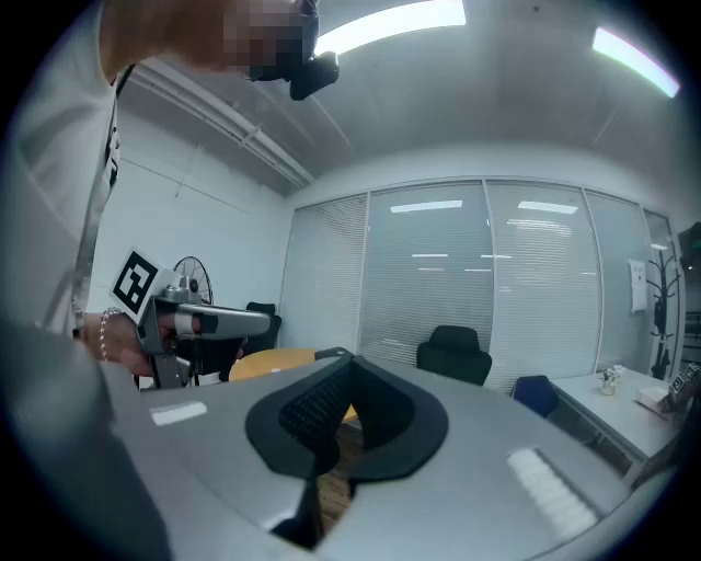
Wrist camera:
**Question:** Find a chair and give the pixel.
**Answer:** (454, 348)

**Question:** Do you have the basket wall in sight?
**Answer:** No

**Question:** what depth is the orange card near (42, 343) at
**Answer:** Not in the image

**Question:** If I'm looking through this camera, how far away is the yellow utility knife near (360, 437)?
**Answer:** Not in view

